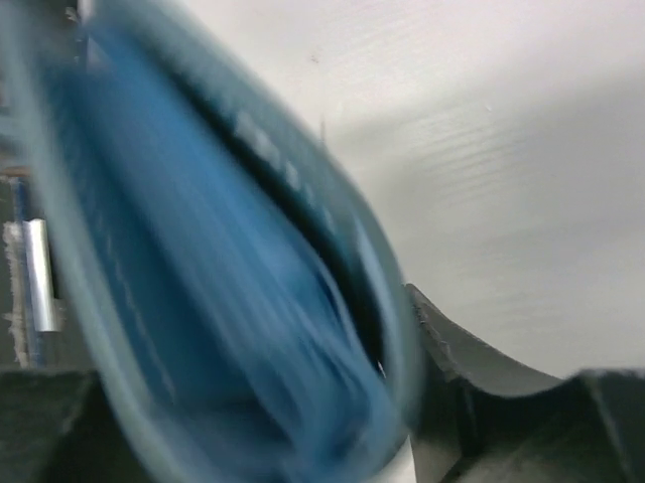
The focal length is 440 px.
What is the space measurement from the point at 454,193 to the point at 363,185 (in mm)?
42

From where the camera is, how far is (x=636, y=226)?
15.7cm

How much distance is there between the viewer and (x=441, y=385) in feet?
0.245

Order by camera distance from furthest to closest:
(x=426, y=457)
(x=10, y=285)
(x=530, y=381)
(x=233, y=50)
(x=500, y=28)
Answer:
(x=10, y=285) > (x=233, y=50) > (x=500, y=28) > (x=426, y=457) > (x=530, y=381)

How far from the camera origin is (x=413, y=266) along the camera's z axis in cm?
19.0

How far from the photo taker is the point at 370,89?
204mm

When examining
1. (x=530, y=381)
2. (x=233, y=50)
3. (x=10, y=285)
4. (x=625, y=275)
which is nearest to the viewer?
(x=530, y=381)

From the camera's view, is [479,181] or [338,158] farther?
[338,158]

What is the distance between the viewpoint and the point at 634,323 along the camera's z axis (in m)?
0.156

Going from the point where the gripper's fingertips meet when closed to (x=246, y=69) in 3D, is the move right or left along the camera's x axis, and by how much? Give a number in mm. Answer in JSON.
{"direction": "left", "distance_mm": 50}

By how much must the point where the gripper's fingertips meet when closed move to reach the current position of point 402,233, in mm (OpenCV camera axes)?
(26, -21, 44)

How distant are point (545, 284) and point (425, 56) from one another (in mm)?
113

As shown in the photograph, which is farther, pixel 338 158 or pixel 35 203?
pixel 35 203

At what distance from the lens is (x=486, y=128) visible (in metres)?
0.182

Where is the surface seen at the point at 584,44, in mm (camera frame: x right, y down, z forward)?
(107, -80, 169)

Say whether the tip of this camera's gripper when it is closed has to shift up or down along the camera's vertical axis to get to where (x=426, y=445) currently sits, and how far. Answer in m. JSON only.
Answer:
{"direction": "down", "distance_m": 0.027}

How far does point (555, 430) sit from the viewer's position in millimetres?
39

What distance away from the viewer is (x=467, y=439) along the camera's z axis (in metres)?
0.059

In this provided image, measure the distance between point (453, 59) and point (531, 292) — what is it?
10.7 cm

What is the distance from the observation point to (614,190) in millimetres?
161

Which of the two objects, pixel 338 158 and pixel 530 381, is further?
pixel 338 158

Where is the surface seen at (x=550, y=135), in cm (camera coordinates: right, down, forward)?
(9.4, -4.4, 17.1)

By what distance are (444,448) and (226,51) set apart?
0.226 meters

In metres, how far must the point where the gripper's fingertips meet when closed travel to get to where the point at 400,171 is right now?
0.072

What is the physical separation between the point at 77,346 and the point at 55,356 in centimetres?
1.7

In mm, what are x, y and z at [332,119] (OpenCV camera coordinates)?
(5, -59, 210)
